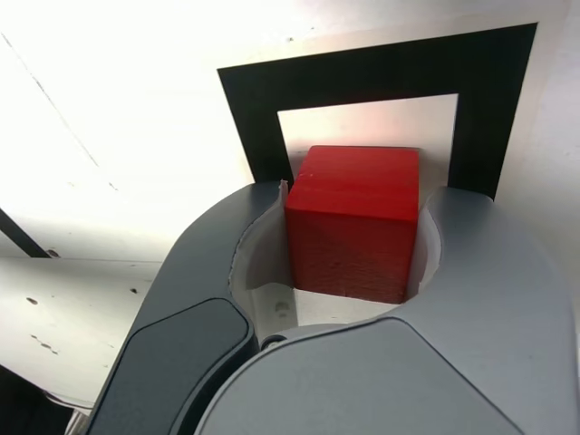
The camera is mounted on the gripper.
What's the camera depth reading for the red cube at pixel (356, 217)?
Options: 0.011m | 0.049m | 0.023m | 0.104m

0.104m

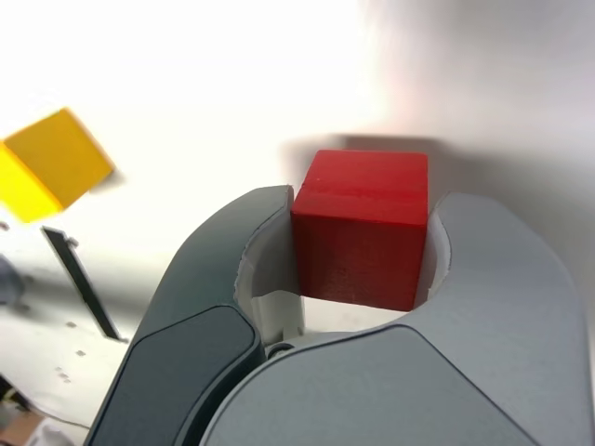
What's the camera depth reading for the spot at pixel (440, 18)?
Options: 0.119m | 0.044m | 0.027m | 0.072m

0.119m

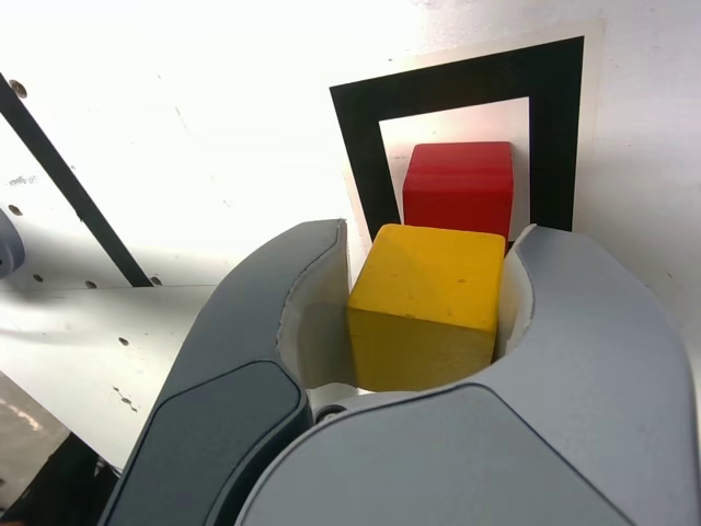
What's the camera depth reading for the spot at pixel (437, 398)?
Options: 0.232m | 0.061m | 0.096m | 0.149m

0.061m

